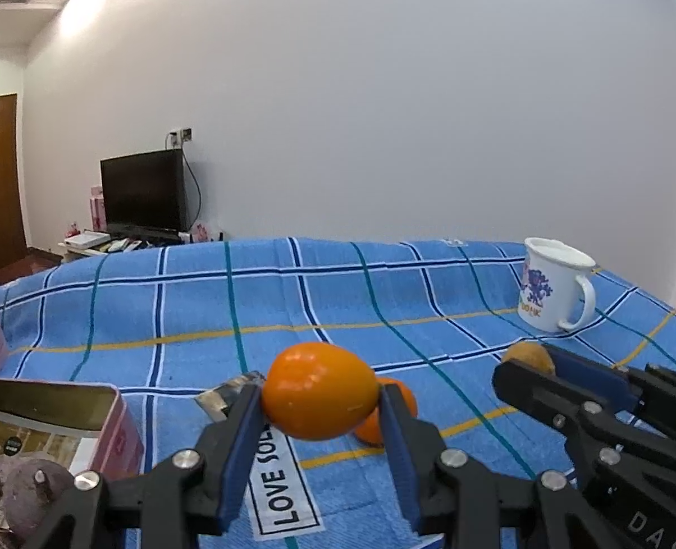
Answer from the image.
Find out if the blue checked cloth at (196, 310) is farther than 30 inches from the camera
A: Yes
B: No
B: No
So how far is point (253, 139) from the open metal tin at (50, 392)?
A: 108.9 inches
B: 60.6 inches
B: 60.6 inches
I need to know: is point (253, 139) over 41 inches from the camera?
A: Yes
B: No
A: Yes
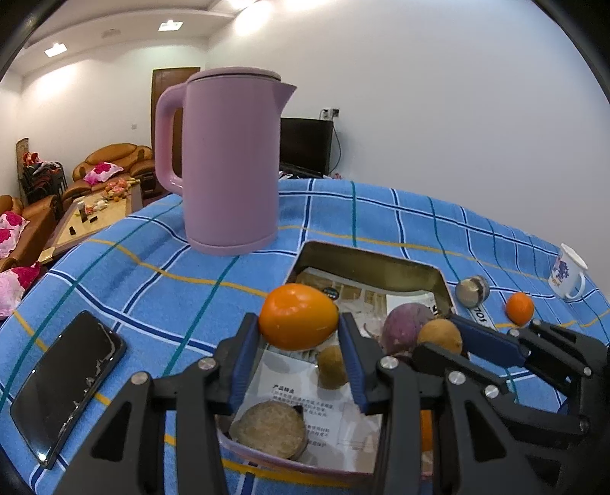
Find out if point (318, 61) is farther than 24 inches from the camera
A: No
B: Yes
B: Yes
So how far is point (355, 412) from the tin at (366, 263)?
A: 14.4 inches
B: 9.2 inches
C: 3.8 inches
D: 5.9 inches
D: 5.9 inches
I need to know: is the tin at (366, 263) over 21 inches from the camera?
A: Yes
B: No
B: No
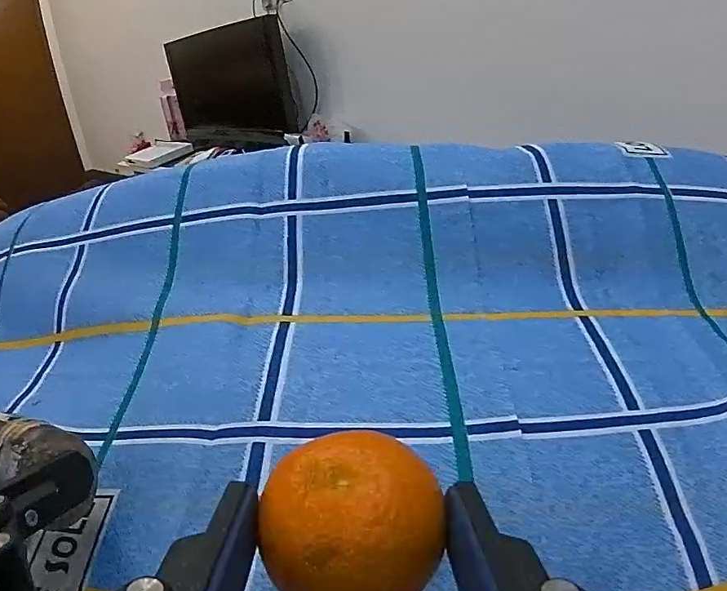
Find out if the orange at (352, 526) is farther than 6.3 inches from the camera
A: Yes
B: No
B: No
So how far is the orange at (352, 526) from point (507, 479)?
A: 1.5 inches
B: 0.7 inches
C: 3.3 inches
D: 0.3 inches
C: 3.3 inches
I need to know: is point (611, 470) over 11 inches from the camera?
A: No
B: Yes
A: No
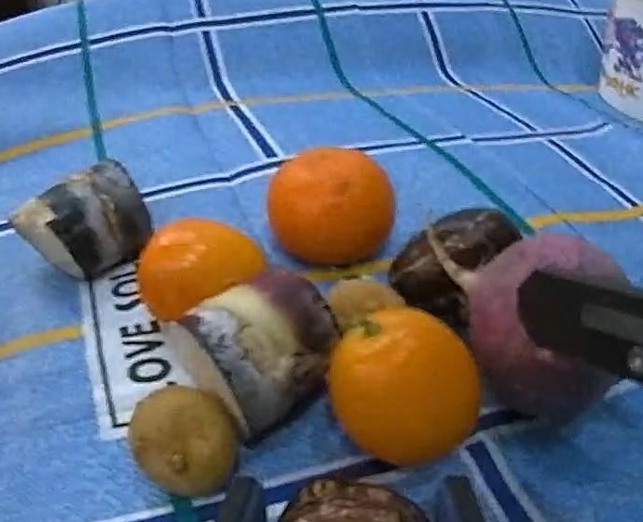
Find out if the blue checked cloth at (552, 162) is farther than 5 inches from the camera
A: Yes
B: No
A: Yes
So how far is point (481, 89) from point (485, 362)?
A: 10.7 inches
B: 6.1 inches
A: 10.7 inches
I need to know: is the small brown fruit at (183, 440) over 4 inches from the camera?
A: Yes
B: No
A: Yes
